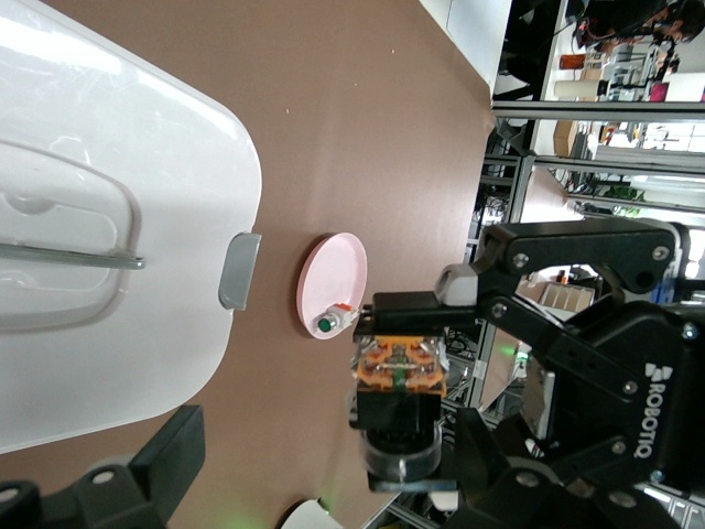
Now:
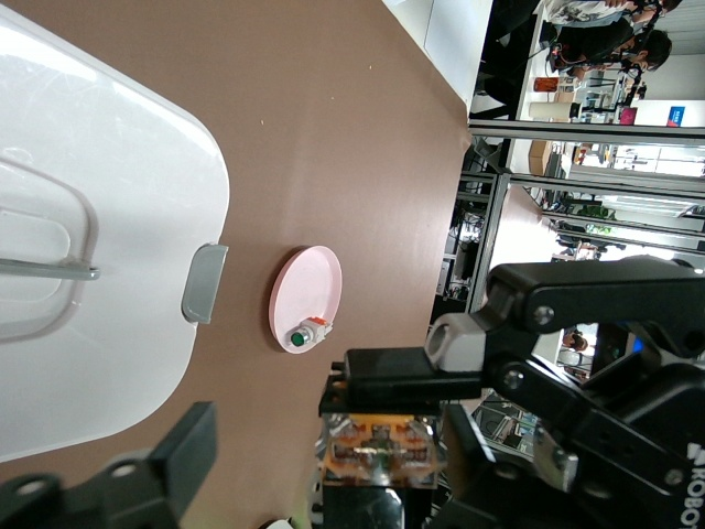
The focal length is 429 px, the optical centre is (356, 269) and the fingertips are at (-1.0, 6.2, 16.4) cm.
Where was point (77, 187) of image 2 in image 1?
[122, 181]
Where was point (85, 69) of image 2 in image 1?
[126, 66]
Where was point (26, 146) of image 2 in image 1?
[76, 142]
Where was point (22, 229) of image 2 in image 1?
[74, 222]
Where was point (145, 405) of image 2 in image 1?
[187, 388]
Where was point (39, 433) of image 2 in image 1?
[89, 414]
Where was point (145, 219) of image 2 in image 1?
[184, 210]
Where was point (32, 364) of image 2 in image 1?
[85, 349]
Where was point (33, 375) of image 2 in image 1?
[85, 359]
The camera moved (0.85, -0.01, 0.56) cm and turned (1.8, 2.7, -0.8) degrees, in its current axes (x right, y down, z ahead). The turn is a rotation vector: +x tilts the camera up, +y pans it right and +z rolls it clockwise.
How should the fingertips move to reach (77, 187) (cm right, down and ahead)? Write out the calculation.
Same point in image 1: (122, 181)
Lens distortion: small
With the camera's turn undone = (122, 181) rotated by (-1.8, -2.7, 0.8) degrees = (98, 189)
Disparity in x = 98 - 77 = 21 px
Pixels from centre = 98 - 356 = -258 px
Depth = (focal length · move right - pixels from centre · move ahead) / disparity = (429 · 0.85 - (-258) · 0.56) / 21 = (364.65 - (-144.48)) / 21 = 509.13 / 21 = 24.2 cm
Right of the camera ≈ -15.9 cm
Down from the camera ≈ -4.6 cm
From the fingertips = (right, down, depth) - fingertips = (-15.9, -4.6, 24.2) - (-1.0, 6.2, 16.4) = (-14.9, -10.8, 7.8) cm
Between the fingers? no
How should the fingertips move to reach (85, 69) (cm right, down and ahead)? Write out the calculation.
Same point in image 1: (126, 66)
Lens distortion: small
With the camera's turn undone = (126, 66) rotated by (-1.8, -2.7, 0.8) degrees = (106, 74)
Disparity in x = 106 - 85 = 21 px
Pixels from centre = 106 - 356 = -250 px
Depth = (focal length · move right - pixels from centre · move ahead) / disparity = (429 · 0.85 - (-250) · 0.56) / 21 = (364.65 - (-140)) / 21 = 504.65 / 21 = 24.0 cm
Right of the camera ≈ -15.4 cm
Down from the camera ≈ -11.3 cm
From the fingertips = (right, down, depth) - fingertips = (-15.4, -11.3, 24.0) - (-1.0, 6.2, 16.4) = (-14.4, -17.5, 7.6) cm
Between the fingers? no
